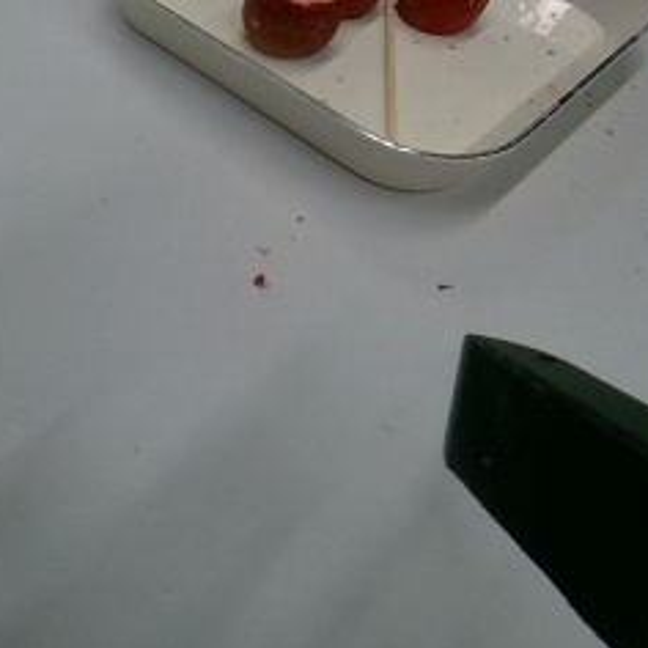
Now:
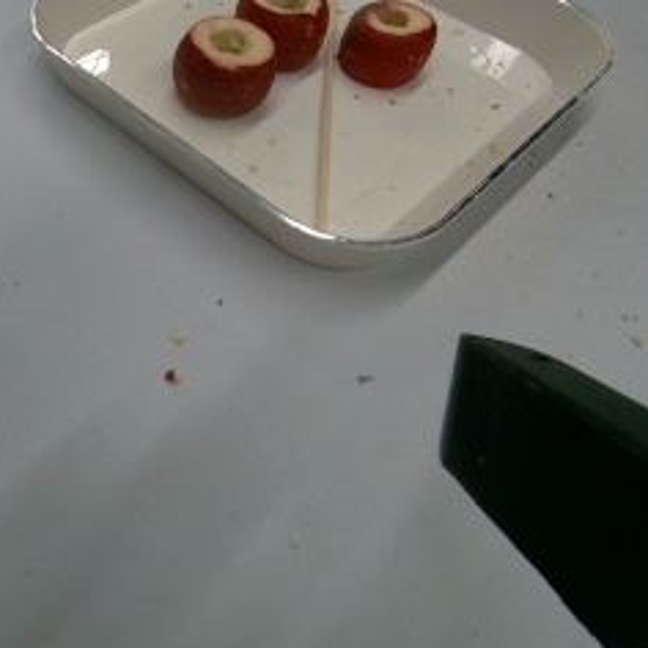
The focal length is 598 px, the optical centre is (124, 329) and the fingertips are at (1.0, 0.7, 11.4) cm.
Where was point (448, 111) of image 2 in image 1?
[506, 56]
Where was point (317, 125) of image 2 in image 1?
[382, 65]
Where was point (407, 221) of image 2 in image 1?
[476, 147]
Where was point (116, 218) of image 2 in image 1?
[194, 144]
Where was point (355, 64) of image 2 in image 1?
[416, 11]
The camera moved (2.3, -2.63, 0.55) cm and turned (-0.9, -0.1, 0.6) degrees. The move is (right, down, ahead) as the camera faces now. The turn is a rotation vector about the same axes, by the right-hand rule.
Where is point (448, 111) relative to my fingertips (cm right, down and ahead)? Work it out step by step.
In image 1: (506, 56)
Lens distortion: small
Corrected for the turn = (506, 56) rotated by (0.9, 0.1, -0.6) degrees = (507, 40)
Shift in y = 40 - 111 = -71 px
Pixels from centre = 40 - 329 = -289 px
Depth = (focal length * move down - pixels from centre * move ahead) / shift = (598 * (-2.63) - (-289) * 0.55) / (-71) = (-1572.74 - (-158.95)) / (-71) = -1413.79 / (-71) = 19.9 cm
Right of the camera ~ 10.9 cm
Down from the camera ~ -7.4 cm
From the fingertips = (right, down, depth) - fingertips = (10.9, -7.4, 19.9) - (1.0, 0.7, 11.4) = (9.9, -8.1, 8.5) cm
Between the fingers? no
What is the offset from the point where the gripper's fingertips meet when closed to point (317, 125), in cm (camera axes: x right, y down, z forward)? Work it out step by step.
In image 1: (382, 65)
Lens distortion: small
Corrected for the turn = (382, 65) rotated by (0.9, 0.1, -0.6) degrees = (382, 51)
Shift in y = 51 - 125 = -74 px
Pixels from centre = 51 - 329 = -278 px
Depth = (focal length * move down - pixels from centre * move ahead) / shift = (598 * (-2.63) - (-278) * 0.55) / (-74) = (-1572.74 - (-152.9)) / (-74) = -1419.84 / (-74) = 19.2 cm
Right of the camera = (x - centre x) * depth / focal length = (317 - 124) * 19.2 / 598 = 6.2 cm
Down from the camera = (y - centre y) * depth / focal length = (125 - 329) * 19.2 / 598 = -6.5 cm
From the fingertips = (right, down, depth) - fingertips = (6.2, -6.5, 19.2) - (1.0, 0.7, 11.4) = (5.2, -7.2, 7.8) cm
Between the fingers? no
